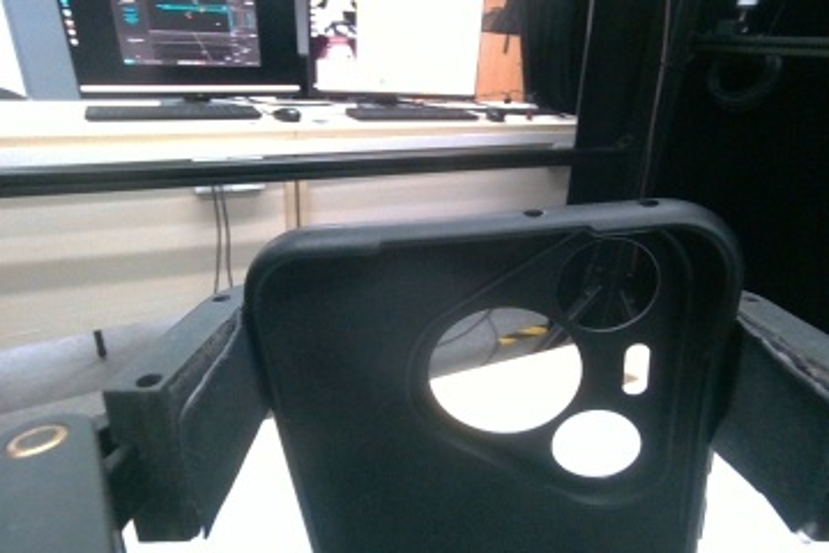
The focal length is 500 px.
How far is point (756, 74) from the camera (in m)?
1.33
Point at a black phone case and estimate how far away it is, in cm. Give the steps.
Pixel: (415, 482)
Edge pixels: (265, 376), (726, 376)
Span in pixels = 726 − 265 = 461 px
True span ≈ 7.6 cm
Distance from the camera = focal length × true span ÷ span in pixels = 500 × 7.6 ÷ 461 = 8.2 cm
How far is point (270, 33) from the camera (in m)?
1.47
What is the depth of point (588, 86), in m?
1.32
